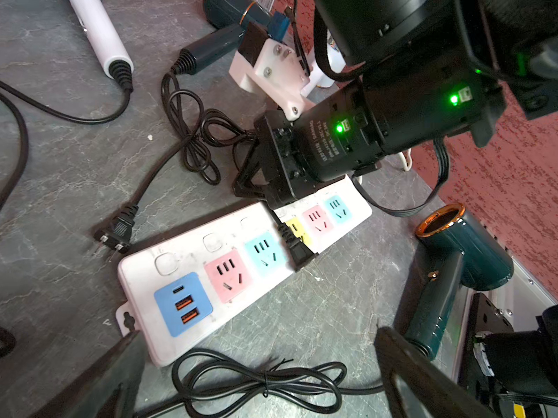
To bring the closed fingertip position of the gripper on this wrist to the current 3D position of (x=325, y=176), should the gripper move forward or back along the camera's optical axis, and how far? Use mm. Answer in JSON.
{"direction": "forward", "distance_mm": 91}

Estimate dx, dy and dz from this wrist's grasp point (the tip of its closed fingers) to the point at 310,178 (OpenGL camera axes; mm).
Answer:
(32, 73, -97)

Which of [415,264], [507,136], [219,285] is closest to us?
[219,285]

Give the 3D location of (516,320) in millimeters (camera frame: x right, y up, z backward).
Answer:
(390, -174, -424)

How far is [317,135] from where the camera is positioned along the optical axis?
175mm

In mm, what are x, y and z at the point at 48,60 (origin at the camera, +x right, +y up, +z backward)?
(-257, 155, -239)

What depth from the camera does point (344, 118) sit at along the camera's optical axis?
0.529ft

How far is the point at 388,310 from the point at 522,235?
43.1 centimetres

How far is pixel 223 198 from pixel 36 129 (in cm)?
18.6

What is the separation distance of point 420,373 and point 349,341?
211 millimetres

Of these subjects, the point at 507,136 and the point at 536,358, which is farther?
the point at 507,136

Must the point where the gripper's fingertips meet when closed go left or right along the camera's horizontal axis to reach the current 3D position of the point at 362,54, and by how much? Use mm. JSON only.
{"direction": "right", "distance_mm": 52}

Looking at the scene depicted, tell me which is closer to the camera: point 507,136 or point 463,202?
point 507,136

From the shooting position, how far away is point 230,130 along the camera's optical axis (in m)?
0.319

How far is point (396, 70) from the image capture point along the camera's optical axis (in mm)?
142

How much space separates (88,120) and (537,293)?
796 mm

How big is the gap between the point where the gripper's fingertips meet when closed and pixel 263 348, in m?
0.140

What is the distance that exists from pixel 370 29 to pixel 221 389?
0.784 ft

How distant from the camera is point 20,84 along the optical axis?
0.213 m

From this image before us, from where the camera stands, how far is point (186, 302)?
175 mm

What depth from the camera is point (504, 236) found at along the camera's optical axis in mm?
549

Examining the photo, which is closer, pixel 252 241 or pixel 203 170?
pixel 252 241

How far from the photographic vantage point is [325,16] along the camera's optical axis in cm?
12.9

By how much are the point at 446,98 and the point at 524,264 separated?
2.050 feet

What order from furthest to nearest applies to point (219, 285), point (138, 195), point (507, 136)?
point (507, 136)
point (138, 195)
point (219, 285)

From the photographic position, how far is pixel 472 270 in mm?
368

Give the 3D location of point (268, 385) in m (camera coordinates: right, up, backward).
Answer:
(-0.010, -0.133, -0.191)
